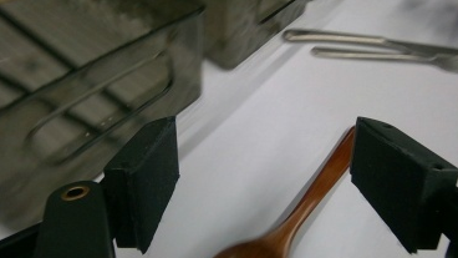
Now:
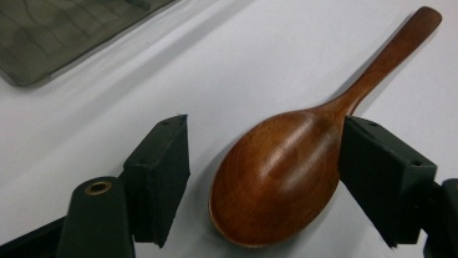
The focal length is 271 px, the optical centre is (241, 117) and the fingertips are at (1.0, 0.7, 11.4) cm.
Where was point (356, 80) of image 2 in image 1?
[295, 206]
